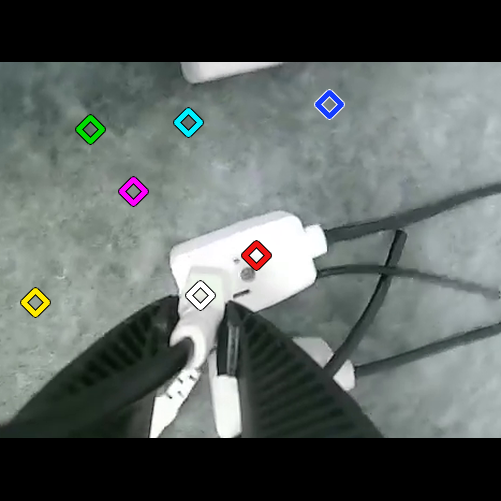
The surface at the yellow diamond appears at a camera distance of 0.176m.
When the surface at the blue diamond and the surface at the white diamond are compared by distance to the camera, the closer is the surface at the white diamond.
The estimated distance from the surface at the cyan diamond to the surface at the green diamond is 0.035m.
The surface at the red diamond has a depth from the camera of 0.170m.
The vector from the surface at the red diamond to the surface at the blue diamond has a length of 0.067m.
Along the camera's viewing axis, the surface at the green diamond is 0.168m out.
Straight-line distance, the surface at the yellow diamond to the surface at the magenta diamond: 0.054m.
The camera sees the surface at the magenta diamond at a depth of 0.176m.
